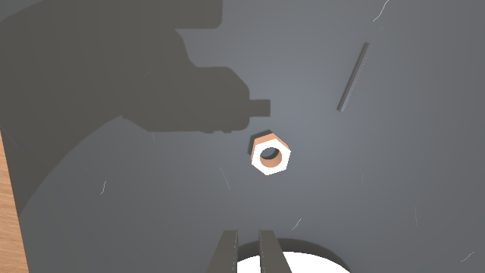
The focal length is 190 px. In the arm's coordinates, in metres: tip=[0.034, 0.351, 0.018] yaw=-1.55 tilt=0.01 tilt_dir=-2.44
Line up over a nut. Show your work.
Nut: pixel (273, 162)
Where the gripper would land: (246, 149)
Offset right in the image ≈ 0.027 m
Offset up in the image ≈ -0.011 m
Image right, in the arm's axes = (cos(yaw), sin(yaw)) = (cos(-1.55), sin(-1.55)) = (0.021, -1.000)
Image up, in the arm's axes = (-sin(yaw), cos(yaw)) = (1.000, 0.021)
Move = offset right · image right + offset up · image up = 0.027 · (0.021, -1.000) + (-0.011) · (1.000, 0.021) = (-0.010, -0.027) m
New position = tip + move = (0.034, 0.351) + (-0.010, -0.027) = (0.024, 0.324) m
Length of the move = √((-0.010)² + (-0.027)²) = 0.029 m
Lined up before moving (within 0.02 m)? 0.029 ≥ 0.02, so no
